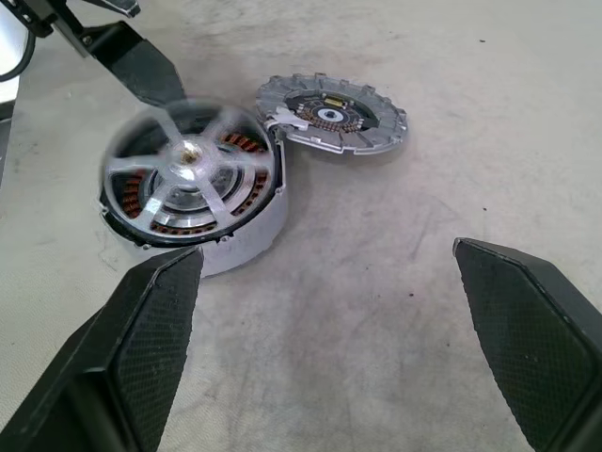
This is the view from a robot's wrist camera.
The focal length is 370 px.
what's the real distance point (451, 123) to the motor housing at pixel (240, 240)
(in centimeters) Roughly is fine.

Somewhere around 17 centimeters.

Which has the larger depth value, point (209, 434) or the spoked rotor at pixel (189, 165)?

The farther one is the spoked rotor at pixel (189, 165).

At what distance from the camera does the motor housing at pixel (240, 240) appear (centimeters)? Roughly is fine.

It's roughly 16 centimeters from the lens.

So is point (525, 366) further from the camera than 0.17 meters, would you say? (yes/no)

no

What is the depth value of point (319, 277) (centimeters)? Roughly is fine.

18 centimeters.

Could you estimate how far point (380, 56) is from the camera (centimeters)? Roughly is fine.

That's 30 centimeters.

